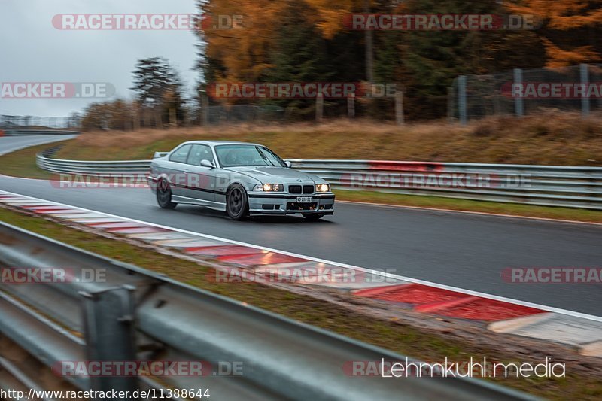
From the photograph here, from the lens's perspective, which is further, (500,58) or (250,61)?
(250,61)

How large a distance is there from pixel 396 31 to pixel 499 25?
205 inches

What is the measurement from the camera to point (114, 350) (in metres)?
2.36

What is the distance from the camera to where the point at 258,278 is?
6.86 meters

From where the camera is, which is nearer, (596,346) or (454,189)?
(596,346)

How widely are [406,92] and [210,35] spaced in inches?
544

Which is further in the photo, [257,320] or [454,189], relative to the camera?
[454,189]

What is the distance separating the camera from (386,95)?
3136cm

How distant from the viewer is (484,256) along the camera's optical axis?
335 inches

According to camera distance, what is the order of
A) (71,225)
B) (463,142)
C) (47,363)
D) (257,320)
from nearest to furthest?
(257,320) < (47,363) < (71,225) < (463,142)

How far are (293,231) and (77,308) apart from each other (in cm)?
779

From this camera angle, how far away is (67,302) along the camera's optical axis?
2986 millimetres

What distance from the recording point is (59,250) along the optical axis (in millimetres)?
3160

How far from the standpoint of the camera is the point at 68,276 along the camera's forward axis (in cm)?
296

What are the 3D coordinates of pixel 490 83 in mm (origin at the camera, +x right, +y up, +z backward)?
(6292, 3903, -21641)

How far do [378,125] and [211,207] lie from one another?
617 inches

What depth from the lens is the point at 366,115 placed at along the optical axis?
104 feet

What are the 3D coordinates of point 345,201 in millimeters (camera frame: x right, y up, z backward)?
(1117, -19, -16516)

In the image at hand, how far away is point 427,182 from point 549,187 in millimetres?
3463

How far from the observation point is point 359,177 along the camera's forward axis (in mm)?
19094

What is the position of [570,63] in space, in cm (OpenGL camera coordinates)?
(1018, 517, -2456)

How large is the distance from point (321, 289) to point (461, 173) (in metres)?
11.0

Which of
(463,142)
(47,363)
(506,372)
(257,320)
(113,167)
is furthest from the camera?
(113,167)
